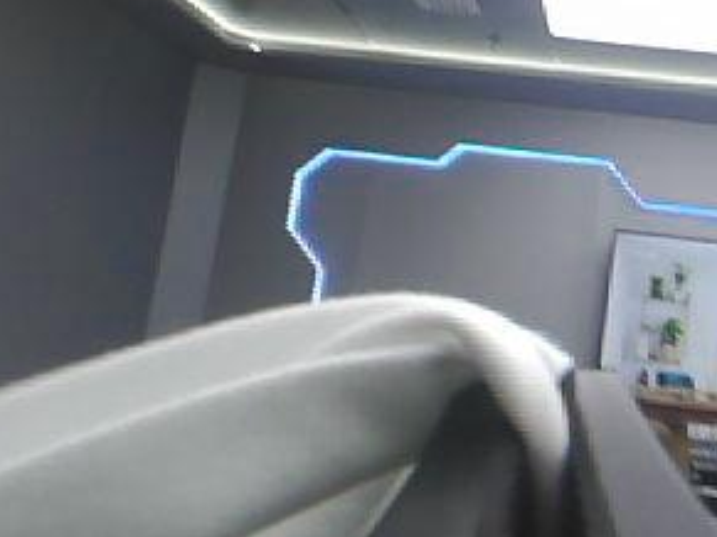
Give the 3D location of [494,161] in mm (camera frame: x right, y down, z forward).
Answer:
(666, -527, 5992)

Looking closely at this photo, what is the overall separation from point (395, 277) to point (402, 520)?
5933 millimetres

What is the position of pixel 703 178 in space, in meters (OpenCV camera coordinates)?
(1.624, -0.415, 5.605)

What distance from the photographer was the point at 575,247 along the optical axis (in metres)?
5.75

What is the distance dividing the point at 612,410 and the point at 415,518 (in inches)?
0.95

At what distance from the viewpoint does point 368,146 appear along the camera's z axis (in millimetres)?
6195

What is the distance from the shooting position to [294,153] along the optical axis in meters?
6.30

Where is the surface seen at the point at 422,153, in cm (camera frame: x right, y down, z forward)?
(31.6, -57.2, 609.4)

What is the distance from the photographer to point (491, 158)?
6.00m

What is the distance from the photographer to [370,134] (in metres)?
6.20

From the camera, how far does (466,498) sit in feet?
0.31

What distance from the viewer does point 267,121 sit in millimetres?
6402

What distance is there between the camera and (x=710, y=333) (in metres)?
5.38

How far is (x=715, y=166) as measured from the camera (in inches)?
220.28
